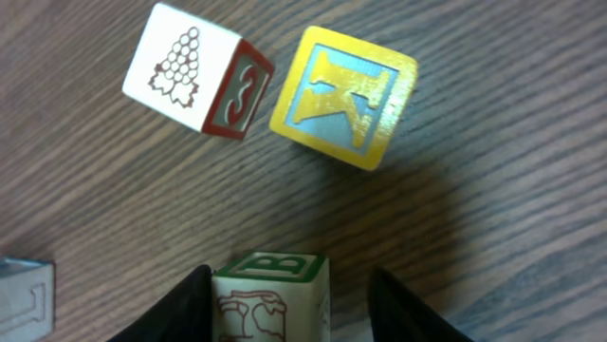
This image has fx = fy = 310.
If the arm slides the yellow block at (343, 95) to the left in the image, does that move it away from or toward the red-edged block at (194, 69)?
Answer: Toward
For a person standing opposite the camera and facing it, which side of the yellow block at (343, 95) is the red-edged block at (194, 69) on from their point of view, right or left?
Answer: Right
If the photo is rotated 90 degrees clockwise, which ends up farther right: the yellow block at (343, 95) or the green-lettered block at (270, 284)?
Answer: The yellow block
